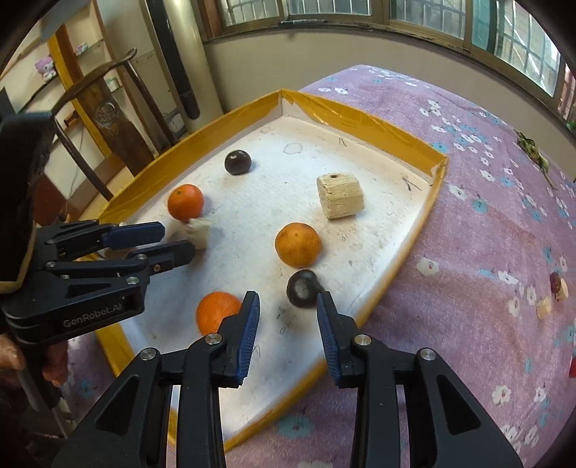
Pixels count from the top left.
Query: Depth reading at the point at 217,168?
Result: approx. 22.9 centimeters
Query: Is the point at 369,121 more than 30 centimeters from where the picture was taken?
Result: no
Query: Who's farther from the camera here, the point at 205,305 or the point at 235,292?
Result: the point at 235,292
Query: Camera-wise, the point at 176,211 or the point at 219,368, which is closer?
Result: the point at 219,368
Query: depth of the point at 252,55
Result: approx. 113.9 centimeters
